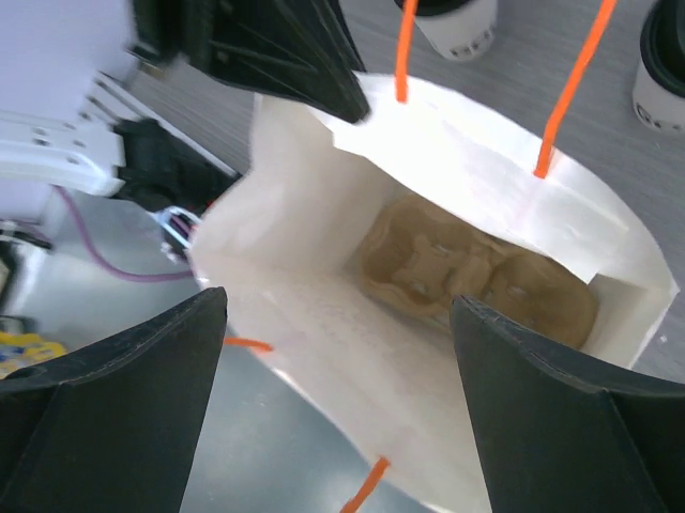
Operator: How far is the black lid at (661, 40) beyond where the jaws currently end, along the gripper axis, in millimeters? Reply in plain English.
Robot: The black lid at (661, 40) lies ahead of the gripper tips, along the gripper axis, by 189 mm.
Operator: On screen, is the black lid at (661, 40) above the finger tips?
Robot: Yes.
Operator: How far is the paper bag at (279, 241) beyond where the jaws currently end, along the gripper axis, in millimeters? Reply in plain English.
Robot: The paper bag at (279, 241) lies ahead of the gripper tips, along the gripper axis, by 101 mm.
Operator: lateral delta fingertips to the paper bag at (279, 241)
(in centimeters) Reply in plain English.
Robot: Measured sideways from the fingers, the position of the paper bag at (279, 241) is 4.0 cm to the left.
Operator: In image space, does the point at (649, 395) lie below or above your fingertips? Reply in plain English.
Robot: The point at (649, 395) appears below the fingertips in the shot.
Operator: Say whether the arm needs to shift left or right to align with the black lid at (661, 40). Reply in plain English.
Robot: With respect to the fingers, the black lid at (661, 40) is located on the right.
